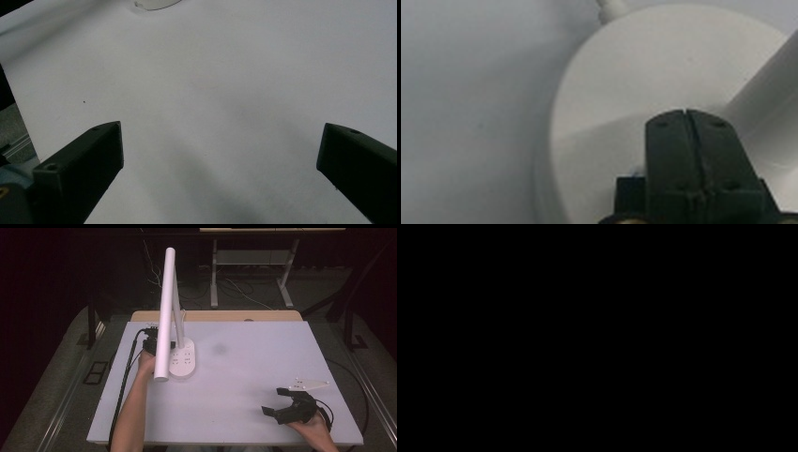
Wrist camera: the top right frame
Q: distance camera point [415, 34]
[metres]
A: Approx. 0.154 metres.
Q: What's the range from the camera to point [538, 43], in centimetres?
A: Approx. 16.3 centimetres.
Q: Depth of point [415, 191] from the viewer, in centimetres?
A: Approx. 13.1 centimetres.
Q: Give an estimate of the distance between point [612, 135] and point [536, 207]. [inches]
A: Approx. 1.2 inches.
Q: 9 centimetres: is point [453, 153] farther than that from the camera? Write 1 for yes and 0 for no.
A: 1
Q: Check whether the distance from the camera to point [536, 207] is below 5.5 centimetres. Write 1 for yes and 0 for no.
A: 0
